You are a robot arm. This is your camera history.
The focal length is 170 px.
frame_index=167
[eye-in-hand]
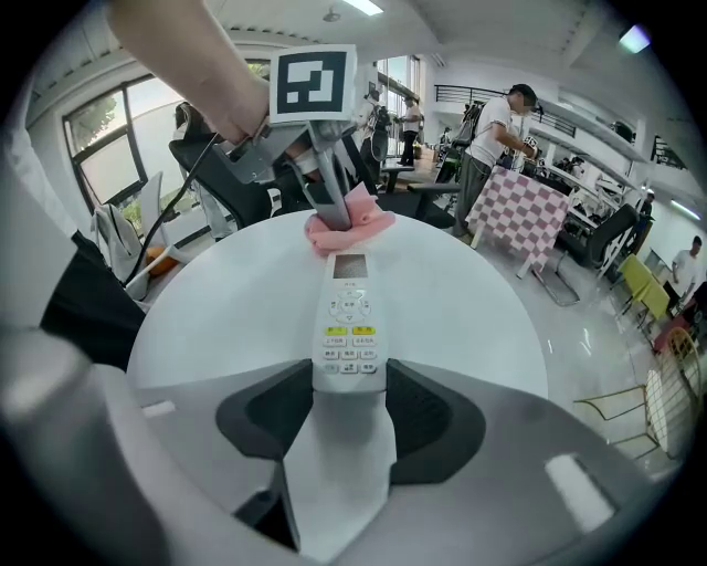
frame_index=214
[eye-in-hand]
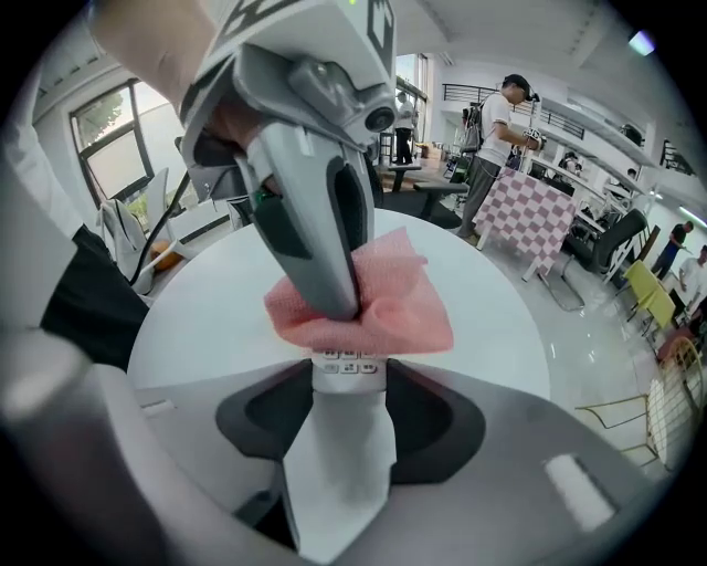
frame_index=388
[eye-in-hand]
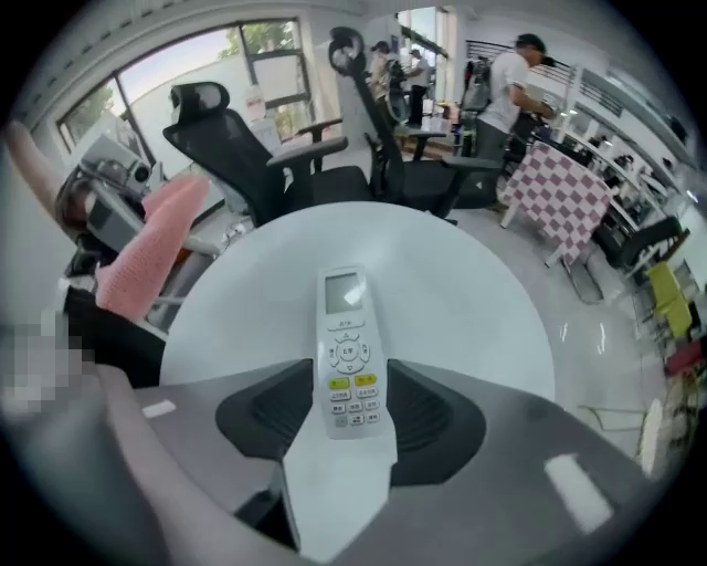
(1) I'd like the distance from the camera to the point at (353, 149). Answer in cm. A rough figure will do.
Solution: 229
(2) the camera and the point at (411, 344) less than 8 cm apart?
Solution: no
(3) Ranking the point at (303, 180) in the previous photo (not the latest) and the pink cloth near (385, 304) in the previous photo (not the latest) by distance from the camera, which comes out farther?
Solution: pink cloth near (385, 304) in the previous photo (not the latest)
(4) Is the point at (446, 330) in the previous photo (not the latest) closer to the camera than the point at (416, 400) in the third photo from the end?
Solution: no
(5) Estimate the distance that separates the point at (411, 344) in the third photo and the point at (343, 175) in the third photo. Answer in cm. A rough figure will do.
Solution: 88
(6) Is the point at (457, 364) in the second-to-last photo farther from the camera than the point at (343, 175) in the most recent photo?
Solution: no
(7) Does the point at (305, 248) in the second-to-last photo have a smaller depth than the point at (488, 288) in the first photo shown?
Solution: yes
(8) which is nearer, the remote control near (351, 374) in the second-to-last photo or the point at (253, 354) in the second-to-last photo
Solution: remote control near (351, 374) in the second-to-last photo
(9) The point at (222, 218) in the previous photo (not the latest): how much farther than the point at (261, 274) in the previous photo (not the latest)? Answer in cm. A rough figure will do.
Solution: 175
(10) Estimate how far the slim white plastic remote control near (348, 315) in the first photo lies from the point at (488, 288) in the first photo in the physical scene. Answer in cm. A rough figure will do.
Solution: 19
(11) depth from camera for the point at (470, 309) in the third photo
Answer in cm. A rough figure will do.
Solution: 15
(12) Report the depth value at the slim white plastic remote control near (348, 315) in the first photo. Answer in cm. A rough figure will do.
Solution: 12
